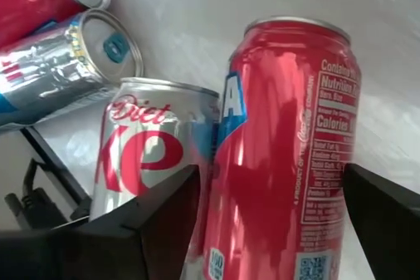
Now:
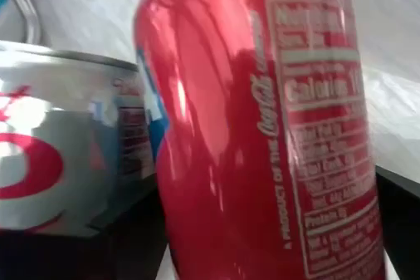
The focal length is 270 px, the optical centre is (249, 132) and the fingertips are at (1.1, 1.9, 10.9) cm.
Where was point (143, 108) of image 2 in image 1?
[223, 120]
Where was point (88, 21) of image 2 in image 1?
[175, 61]
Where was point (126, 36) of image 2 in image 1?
[203, 73]
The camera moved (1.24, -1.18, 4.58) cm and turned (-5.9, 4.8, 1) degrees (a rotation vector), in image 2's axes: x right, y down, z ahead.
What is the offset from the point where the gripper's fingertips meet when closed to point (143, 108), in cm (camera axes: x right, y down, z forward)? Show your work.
Match in image 1: (223, 120)
Lens distortion: small
Corrected for the turn = (223, 120) rotated by (5.9, -4.8, -1) degrees = (199, 92)
Shift in x = 199 - 143 = 56 px
Pixels from centre = 199 - 249 = -50 px
Depth = (focal length · move right - pixels from centre · move ahead) / shift = (270 · 1.24 - (-50) · 4.58) / 56 = (334.8 - (-229)) / 56 = 563.8 / 56 = 10.1 cm
Right of the camera = (x - centre x) · depth / focal length = (143 - 249) · 10.1 / 270 = -4.0 cm
Down from the camera = (y - centre y) · depth / focal length = (108 - 132) · 10.1 / 270 = -0.9 cm
From the fingertips = (right, down, depth) - fingertips = (-4.0, -0.9, 10.1) - (1.1, 1.9, 10.9) = (-5.1, -2.8, -0.8) cm
Between the fingers? no
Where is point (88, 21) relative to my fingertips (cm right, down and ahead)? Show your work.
Match in image 1: (175, 61)
Lens distortion: small
Corrected for the turn = (175, 61) rotated by (5.9, -4.8, -1) degrees = (145, 29)
Shift in x = 145 - 88 = 57 px
Pixels from centre = 145 - 249 = -104 px
Depth = (focal length · move right - pixels from centre · move ahead) / shift = (270 · 1.24 - (-104) · 4.58) / 57 = (334.8 - (-476.32)) / 57 = 811.12 / 57 = 14.2 cm
Right of the camera = (x - centre x) · depth / focal length = (88 - 249) · 14.2 / 270 = -8.5 cm
Down from the camera = (y - centre y) · depth / focal length = (21 - 132) · 14.2 / 270 = -5.8 cm
From the fingertips = (right, down, depth) - fingertips = (-8.5, -5.8, 14.2) - (1.1, 1.9, 10.9) = (-9.6, -7.7, 3.3) cm
Between the fingers? no
